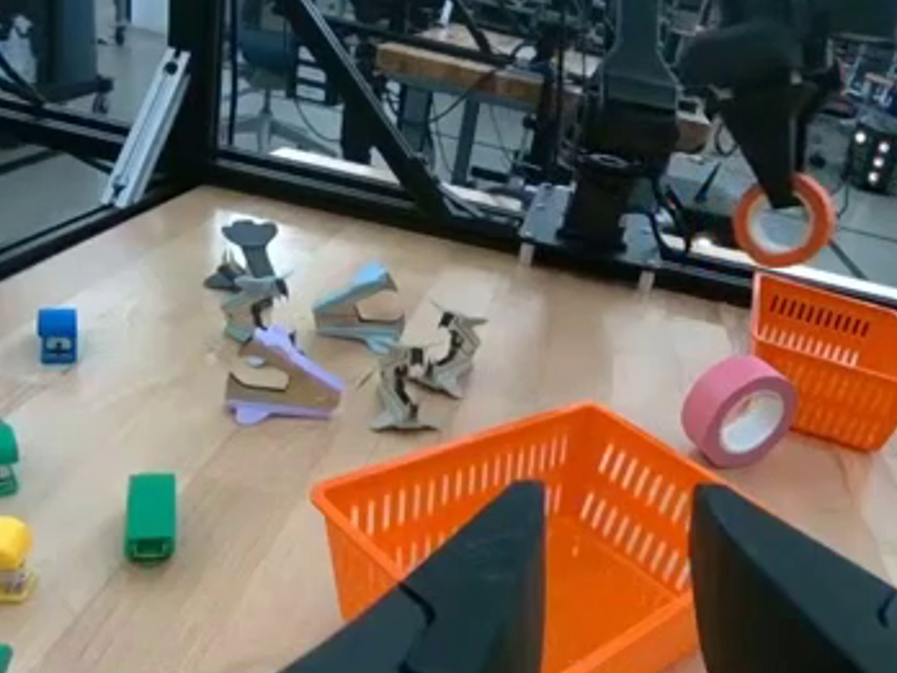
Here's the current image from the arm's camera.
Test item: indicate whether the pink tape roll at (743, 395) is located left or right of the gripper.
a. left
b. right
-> b
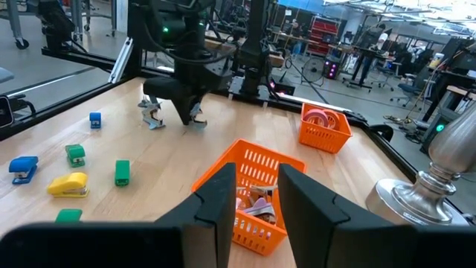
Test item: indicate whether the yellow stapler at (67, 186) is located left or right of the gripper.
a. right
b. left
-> b
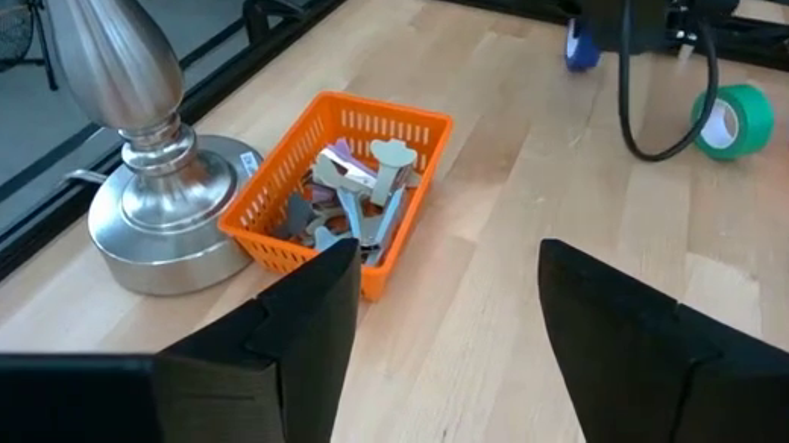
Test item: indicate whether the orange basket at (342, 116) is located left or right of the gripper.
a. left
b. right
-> a
